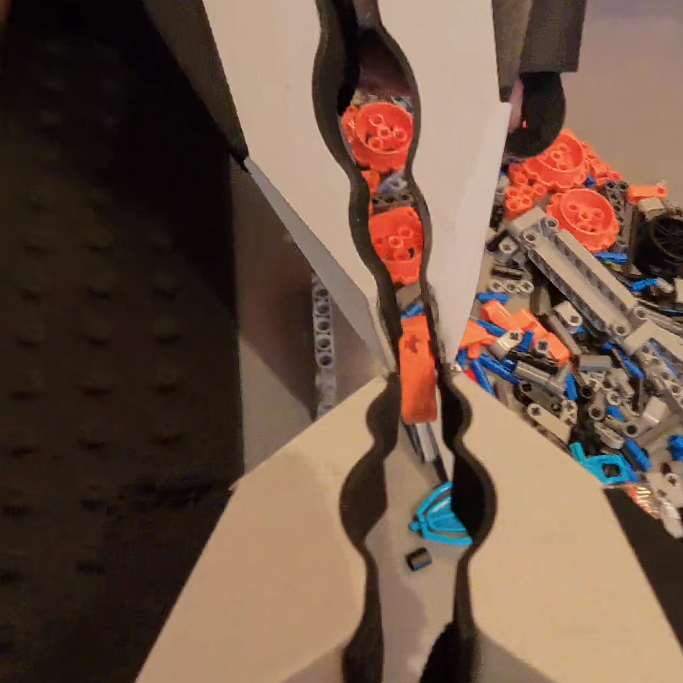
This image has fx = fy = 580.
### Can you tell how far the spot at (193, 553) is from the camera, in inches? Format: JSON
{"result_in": 3.2}

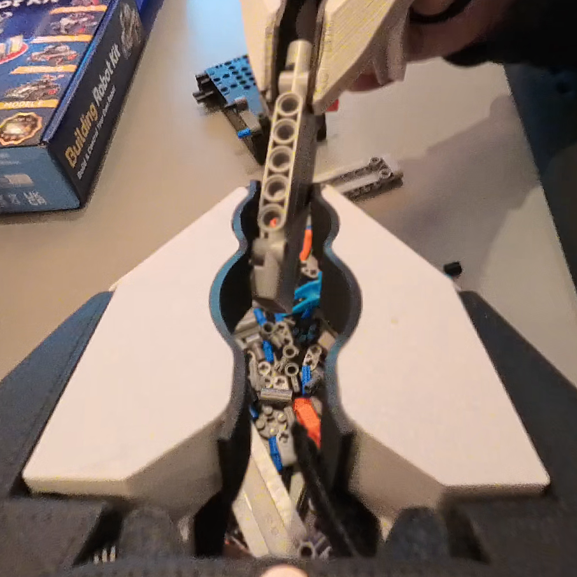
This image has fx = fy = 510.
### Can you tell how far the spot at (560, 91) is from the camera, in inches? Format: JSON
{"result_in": 13.8}

